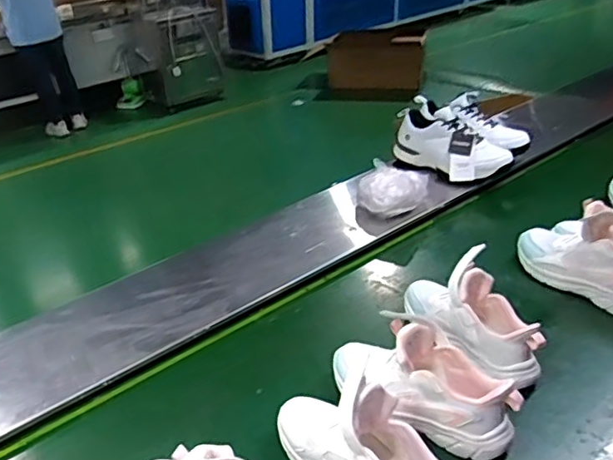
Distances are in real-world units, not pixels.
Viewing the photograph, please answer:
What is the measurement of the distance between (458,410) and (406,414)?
7.2 cm

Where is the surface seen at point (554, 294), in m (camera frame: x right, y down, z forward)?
(0.442, 0.119, 1.073)

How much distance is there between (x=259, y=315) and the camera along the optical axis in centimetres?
101.7

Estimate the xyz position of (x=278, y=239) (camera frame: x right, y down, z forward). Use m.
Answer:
(-0.063, 0.023, 1.228)

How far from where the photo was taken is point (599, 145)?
67.57 inches

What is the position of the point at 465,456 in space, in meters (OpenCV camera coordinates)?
(0.203, 0.291, 0.731)

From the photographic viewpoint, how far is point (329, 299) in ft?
3.437

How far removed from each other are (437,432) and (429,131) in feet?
2.992

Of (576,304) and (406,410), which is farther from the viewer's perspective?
(576,304)

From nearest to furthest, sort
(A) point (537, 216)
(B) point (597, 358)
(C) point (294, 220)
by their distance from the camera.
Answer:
(B) point (597, 358), (C) point (294, 220), (A) point (537, 216)

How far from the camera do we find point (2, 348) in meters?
0.856

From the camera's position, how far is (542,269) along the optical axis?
1.101m

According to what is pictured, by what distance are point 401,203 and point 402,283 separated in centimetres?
23.0

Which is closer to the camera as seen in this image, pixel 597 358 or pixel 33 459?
pixel 33 459

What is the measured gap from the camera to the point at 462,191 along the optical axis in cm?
148.0

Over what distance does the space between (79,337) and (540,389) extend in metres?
0.724

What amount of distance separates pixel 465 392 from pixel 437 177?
0.822 m

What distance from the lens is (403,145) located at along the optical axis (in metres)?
1.561

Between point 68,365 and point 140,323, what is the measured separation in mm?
150

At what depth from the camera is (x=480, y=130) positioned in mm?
1530

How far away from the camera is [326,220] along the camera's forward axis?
134.8 centimetres

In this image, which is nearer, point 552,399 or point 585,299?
point 552,399

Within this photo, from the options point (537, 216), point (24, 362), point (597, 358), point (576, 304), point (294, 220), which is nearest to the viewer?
point (24, 362)
